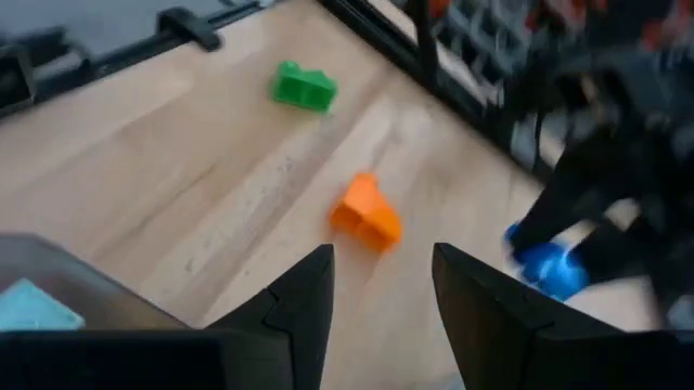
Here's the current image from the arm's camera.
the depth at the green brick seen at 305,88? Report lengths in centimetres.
36.8 cm
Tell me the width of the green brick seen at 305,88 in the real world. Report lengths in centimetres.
3.7 cm
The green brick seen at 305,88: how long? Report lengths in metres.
0.066 m
